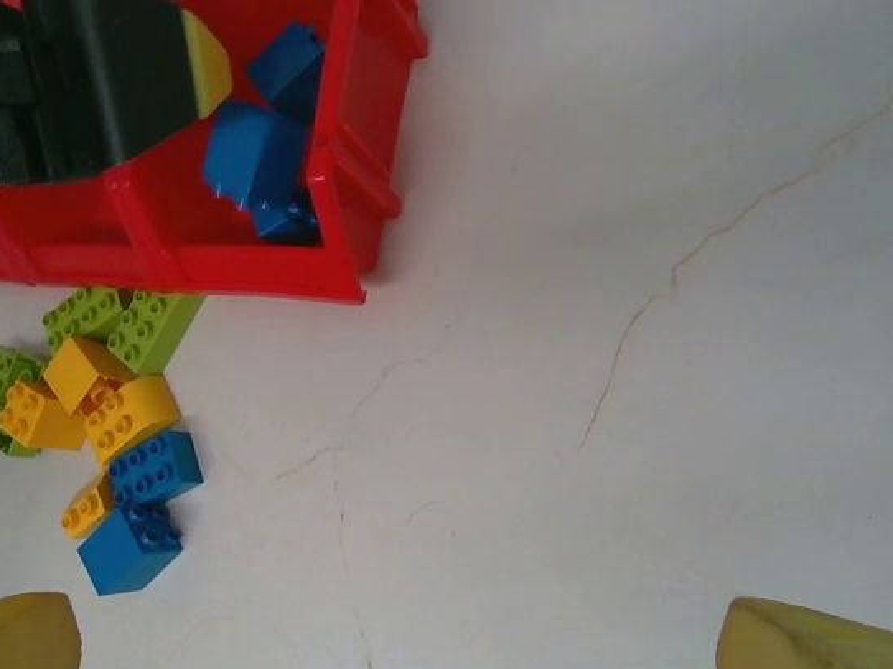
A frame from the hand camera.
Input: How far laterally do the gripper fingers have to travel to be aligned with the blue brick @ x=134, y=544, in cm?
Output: 13.9 centimeters to the left.
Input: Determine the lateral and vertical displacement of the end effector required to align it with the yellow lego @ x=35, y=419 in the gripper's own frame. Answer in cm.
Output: 21.3 centimeters to the left, 11.1 centimeters down.
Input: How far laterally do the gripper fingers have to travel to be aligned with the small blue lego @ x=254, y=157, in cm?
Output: 6.7 centimeters to the left.
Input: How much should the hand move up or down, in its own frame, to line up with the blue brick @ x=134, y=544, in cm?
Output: 15.2 centimeters down.
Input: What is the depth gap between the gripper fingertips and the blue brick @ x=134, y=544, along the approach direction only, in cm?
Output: 20.0 centimeters.
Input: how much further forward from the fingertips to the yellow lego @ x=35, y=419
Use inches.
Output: 10.3 inches.
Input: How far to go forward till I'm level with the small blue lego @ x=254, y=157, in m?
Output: 0.249 meters.
